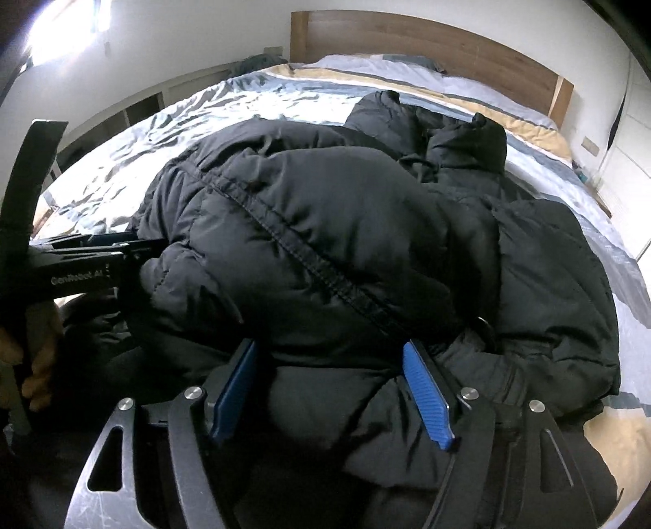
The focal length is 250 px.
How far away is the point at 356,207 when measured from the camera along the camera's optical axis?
0.100 meters

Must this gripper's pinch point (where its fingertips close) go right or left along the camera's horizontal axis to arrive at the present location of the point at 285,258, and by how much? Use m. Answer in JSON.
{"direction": "left", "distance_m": 0.021}

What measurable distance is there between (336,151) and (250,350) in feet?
0.335

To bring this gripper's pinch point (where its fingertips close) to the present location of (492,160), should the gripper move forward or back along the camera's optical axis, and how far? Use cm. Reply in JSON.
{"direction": "forward", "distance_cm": 17.6}

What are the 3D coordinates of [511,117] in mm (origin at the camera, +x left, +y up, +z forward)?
(-872, 786, 800)

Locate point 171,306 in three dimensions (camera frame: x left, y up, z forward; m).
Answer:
(0.081, -0.014, 0.106)

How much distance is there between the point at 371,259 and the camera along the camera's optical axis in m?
0.097

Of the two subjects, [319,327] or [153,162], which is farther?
[153,162]

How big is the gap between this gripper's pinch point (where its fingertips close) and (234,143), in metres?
0.136

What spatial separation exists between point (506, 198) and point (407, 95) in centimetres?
89.2

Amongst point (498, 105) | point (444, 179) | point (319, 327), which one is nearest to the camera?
point (319, 327)

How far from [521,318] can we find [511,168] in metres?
0.520

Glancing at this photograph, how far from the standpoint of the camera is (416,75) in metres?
0.934

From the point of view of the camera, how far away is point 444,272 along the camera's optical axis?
0.107 metres

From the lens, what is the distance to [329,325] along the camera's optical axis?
10.0cm

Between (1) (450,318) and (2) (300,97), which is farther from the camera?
(2) (300,97)

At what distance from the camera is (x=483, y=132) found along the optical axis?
304 mm

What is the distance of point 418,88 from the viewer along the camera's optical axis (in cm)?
91.4

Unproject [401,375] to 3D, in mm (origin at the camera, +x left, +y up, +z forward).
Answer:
(-31, -44, 105)

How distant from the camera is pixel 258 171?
10.9 centimetres

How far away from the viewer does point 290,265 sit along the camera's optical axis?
0.101m

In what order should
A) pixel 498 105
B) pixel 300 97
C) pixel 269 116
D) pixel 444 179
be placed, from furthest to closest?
1. pixel 498 105
2. pixel 300 97
3. pixel 269 116
4. pixel 444 179

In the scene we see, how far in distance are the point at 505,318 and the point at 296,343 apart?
0.110m

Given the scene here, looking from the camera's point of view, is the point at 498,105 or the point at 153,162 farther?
the point at 498,105

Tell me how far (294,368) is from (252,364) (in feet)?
0.062

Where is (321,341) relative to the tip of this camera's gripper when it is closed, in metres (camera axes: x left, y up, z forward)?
(0.006, 0.010, -0.028)
